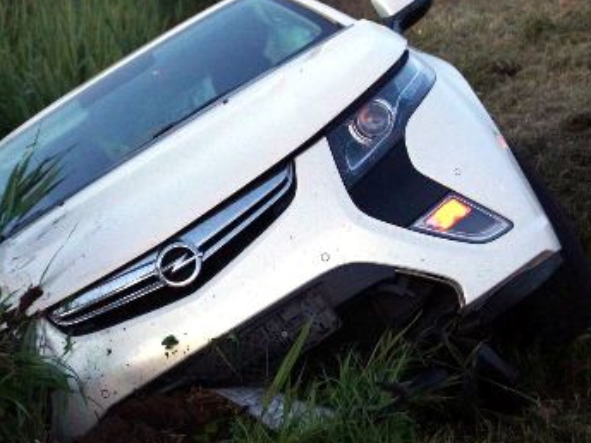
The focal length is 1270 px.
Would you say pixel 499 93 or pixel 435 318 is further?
pixel 499 93

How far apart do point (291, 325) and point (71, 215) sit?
78 cm

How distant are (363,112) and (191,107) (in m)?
0.82

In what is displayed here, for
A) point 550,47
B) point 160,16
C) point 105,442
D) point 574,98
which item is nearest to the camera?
point 105,442

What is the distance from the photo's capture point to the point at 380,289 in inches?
133

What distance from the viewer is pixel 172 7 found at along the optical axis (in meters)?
11.8

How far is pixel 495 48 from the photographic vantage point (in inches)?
342

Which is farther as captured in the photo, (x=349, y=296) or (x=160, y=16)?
(x=160, y=16)

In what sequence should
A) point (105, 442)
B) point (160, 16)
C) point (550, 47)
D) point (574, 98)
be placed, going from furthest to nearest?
point (160, 16) > point (550, 47) > point (574, 98) > point (105, 442)

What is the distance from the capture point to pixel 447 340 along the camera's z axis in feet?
11.1

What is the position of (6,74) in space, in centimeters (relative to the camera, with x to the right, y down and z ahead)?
(-160, -81, 699)

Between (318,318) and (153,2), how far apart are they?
6.93 m

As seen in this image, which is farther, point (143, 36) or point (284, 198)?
point (143, 36)

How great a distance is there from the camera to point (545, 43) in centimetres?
851

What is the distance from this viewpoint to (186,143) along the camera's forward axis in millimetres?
3745

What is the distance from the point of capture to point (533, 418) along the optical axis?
3.44 meters

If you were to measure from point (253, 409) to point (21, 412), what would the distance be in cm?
60

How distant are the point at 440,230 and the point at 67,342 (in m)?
1.04

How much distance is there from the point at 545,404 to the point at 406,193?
70 centimetres

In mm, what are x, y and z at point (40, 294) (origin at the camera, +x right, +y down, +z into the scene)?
(-683, 196, 3385)

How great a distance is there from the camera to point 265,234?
3.38 m

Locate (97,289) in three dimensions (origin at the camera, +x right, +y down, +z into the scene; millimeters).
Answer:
(-528, 181, 3371)

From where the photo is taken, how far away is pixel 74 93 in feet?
15.8
